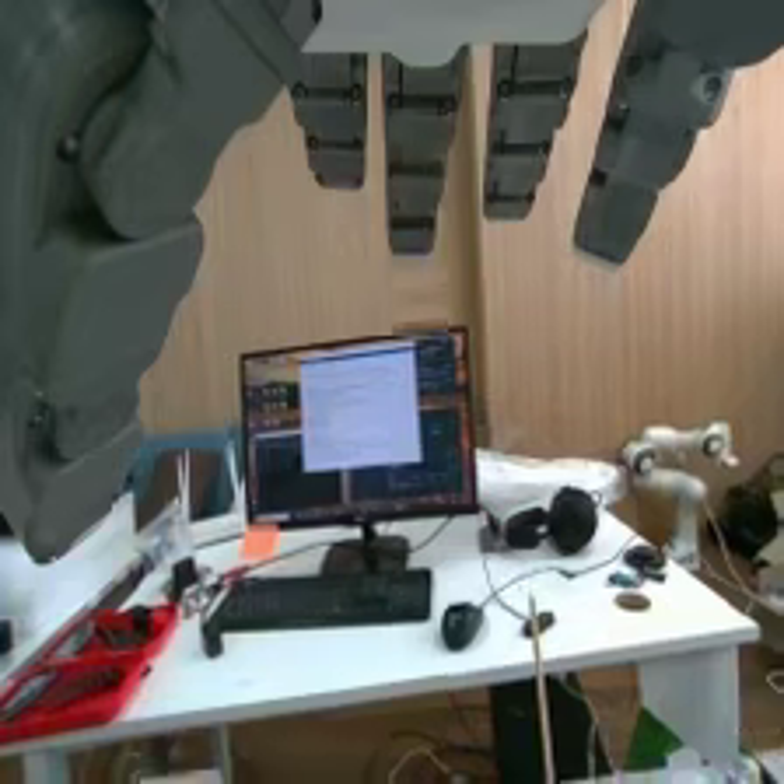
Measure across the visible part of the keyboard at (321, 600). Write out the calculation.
Physical size: about 43.1 cm
Edge pixels: (220, 607), (433, 594)
Apparent size = sqrt((433 - 220)^2 + (607 - 594)^2) = 213 px
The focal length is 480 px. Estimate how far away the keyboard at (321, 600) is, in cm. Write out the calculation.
Depth = focal length * physical size / apparent size = 480 * 43.1 / 213 = 97.1 cm
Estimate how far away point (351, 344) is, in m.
1.12
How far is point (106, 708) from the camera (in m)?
0.72
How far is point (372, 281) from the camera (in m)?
2.79
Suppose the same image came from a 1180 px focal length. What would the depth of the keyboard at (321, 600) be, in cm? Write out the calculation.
Depth = focal length * physical size / apparent size = 1180 * 43.1 / 213 = 238.8 cm
